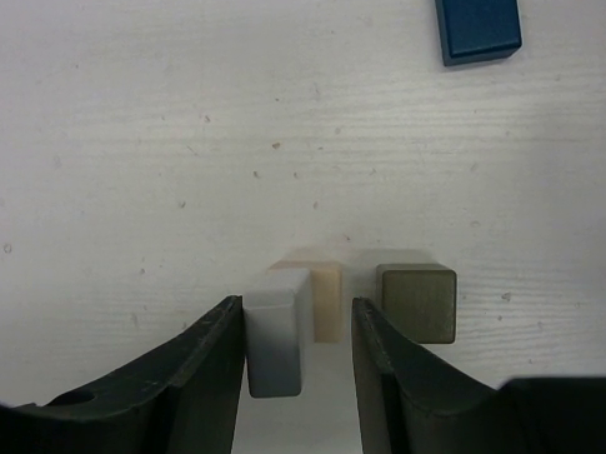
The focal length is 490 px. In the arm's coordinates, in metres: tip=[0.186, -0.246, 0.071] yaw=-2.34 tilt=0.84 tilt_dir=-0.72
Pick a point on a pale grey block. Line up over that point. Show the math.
Pale grey block: pixel (274, 348)
Where the gripper would land: (293, 333)
Gap right in the image ≈ -0.004 m
Gap up in the image ≈ -0.001 m
Image right, in the arm's axes = (cos(yaw), sin(yaw)) = (cos(-2.34), sin(-2.34)) = (-0.696, -0.718)
Image up, in the arm's axes = (-sin(yaw), cos(yaw)) = (0.718, -0.696)
Move = gap right * image right + gap up * image up = -0.004 * (-0.696, -0.718) + (-0.001) * (0.718, -0.696) = (0.002, 0.004) m
Goal = tip + move = (0.186, -0.246) + (0.002, 0.004) = (0.188, -0.242) m
Distance to move = sqrt(0.002^2 + 0.004^2) = 0.004 m
Lined up before the move (within 0.02 m)? 0.004 < 0.02, so yes
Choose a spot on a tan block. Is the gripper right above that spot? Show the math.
Tan block: pixel (326, 299)
Where the gripper would land: (293, 333)
Gap right in the image ≈ 0.008 m
Gap up in the image ≈ 0.006 m
Image right, in the arm's axes = (cos(yaw), sin(yaw)) = (cos(-2.34), sin(-2.34)) = (-0.696, -0.718)
Image up, in the arm's axes = (-sin(yaw), cos(yaw)) = (0.718, -0.696)
Move = gap right * image right + gap up * image up = 0.008 * (-0.696, -0.718) + 0.006 * (0.718, -0.696) = (-0.001, -0.010) m
Goal = tip + move = (0.186, -0.246) + (-0.001, -0.010) = (0.185, -0.256) m
Distance to move = sqrt((-0.001)^2 + (-0.010)^2) = 0.010 m
Lined up (within 0.02 m)? 0.010 < 0.02, so yes
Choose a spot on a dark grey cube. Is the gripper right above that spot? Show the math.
Dark grey cube: pixel (416, 304)
Where the gripper would land: (293, 333)
Gap right in the image ≈ 0.043 m
Gap up in the image ≈ 0.004 m
Image right, in the arm's axes = (cos(yaw), sin(yaw)) = (cos(-2.34), sin(-2.34)) = (-0.696, -0.718)
Image up, in the arm's axes = (-sin(yaw), cos(yaw)) = (0.718, -0.696)
Move = gap right * image right + gap up * image up = 0.043 * (-0.696, -0.718) + 0.004 * (0.718, -0.696) = (-0.027, -0.034) m
Goal = tip + move = (0.186, -0.246) + (-0.027, -0.034) = (0.159, -0.280) m
Distance to move = sqrt((-0.027)^2 + (-0.034)^2) = 0.043 m
Lined up (within 0.02 m)? 0.043 >= 0.02, so no
